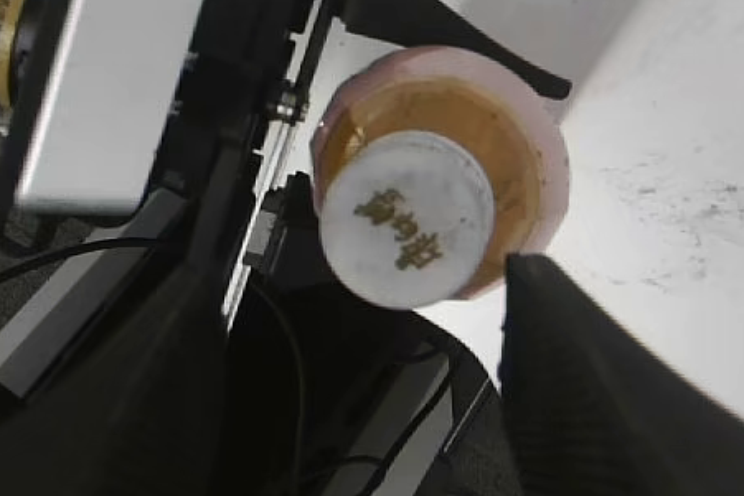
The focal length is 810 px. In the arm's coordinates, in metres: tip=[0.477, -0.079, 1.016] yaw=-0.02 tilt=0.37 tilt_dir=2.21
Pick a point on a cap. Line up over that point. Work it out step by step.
Cap: at (404, 216)
Spot straight below the gripper: (390, 278)
Gap right in the picture ≈ 0.003 m
Gap up in the picture ≈ 0.011 m
Picture right, in the arm's axes = (cos(yaw), sin(yaw)) = (cos(-0.02), sin(-0.02)) = (1.000, -0.020)
Picture up, in the arm's axes = (-sin(yaw), cos(yaw)) = (0.020, 1.000)
Move = gap right × picture right + gap up × picture up = 0.003 × (1.000, -0.020) + 0.011 × (0.020, 1.000) = (0.003, 0.011) m
Target = tip + move = (0.477, -0.079) + (0.003, 0.011) = (0.480, -0.068) m
Length of the move = √(0.003² + 0.011²) = 0.011 m
Lined up already (within 0.02 m)? 0.011 < 0.02, so yes
